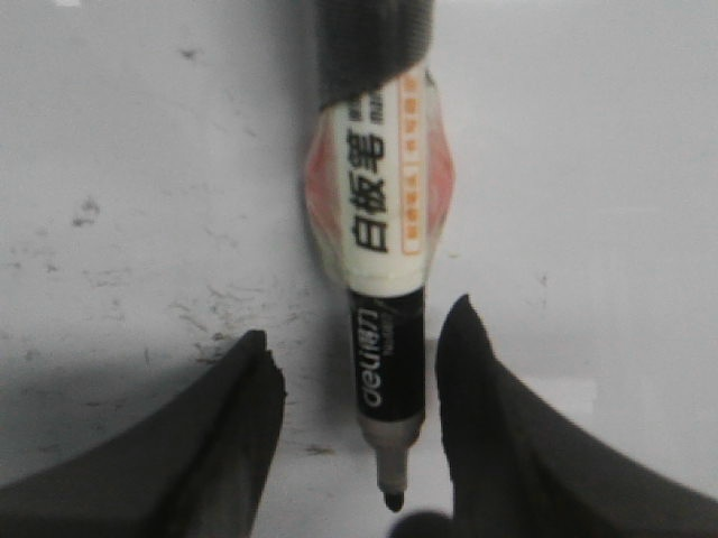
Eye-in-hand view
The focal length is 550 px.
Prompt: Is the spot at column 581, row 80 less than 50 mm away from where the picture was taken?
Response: no

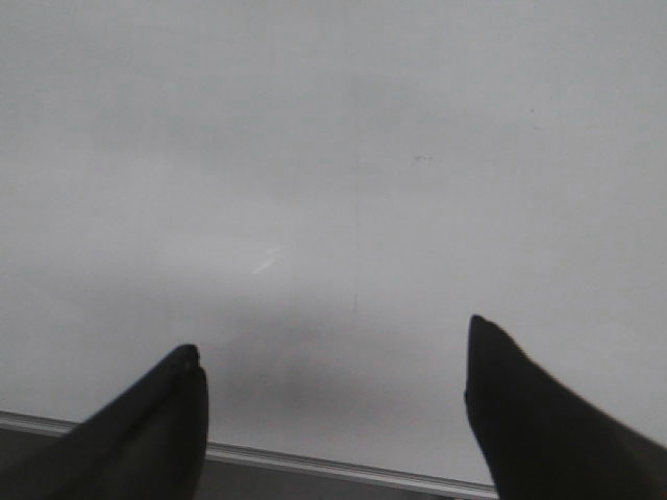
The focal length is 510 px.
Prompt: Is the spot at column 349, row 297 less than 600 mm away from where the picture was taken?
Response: yes

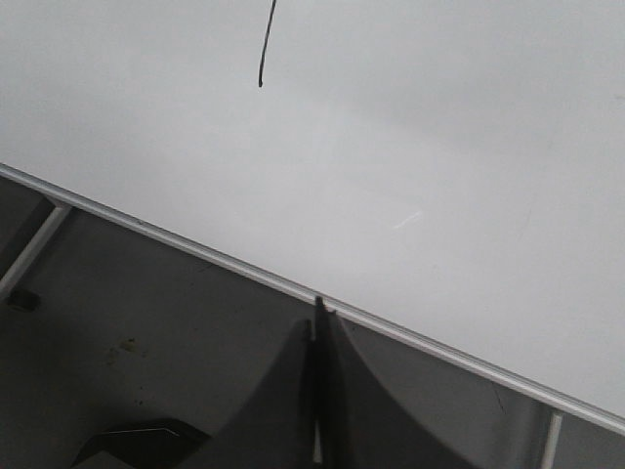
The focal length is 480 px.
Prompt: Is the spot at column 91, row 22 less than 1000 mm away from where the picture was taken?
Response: yes

